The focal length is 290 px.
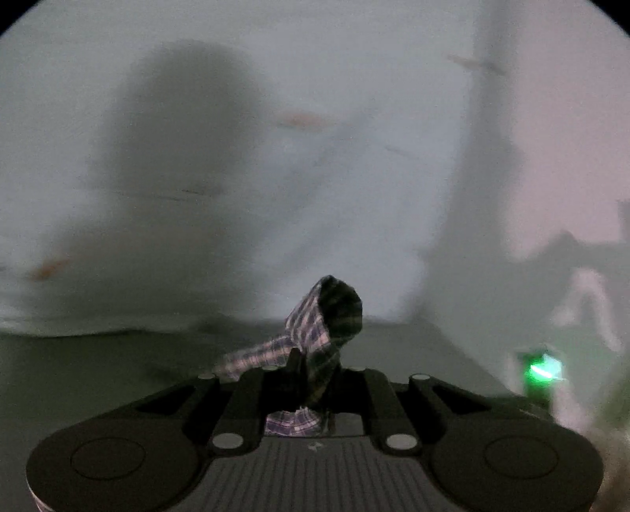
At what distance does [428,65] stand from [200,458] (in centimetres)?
69.4

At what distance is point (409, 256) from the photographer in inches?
28.82

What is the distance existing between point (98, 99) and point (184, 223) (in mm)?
250

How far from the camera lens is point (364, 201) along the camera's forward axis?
58.5 centimetres

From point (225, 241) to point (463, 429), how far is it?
0.49m

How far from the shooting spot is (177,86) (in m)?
0.31

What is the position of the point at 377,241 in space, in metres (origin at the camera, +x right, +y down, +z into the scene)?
(0.129, -0.088, 0.656)

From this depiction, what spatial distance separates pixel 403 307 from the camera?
2.688 ft

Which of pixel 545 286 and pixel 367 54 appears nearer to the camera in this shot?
pixel 367 54

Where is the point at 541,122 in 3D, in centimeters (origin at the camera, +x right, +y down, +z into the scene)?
(50.6, -36.0, 46.0)

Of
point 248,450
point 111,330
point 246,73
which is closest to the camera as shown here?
point 248,450

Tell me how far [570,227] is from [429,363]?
1.520ft

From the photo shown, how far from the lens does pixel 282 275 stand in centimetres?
58.7

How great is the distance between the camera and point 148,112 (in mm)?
308

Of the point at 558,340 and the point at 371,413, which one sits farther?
the point at 558,340

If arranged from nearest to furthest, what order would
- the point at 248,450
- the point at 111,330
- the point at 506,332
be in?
the point at 248,450
the point at 111,330
the point at 506,332

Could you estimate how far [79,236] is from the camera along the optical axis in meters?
0.35

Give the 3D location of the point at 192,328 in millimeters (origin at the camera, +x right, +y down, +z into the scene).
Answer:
(-253, 96, 544)

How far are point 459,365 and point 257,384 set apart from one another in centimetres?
72.4

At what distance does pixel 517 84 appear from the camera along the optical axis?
0.47 metres

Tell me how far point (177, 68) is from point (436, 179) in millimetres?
594

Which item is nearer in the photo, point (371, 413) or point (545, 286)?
point (371, 413)

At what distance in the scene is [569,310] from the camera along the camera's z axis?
0.49 meters
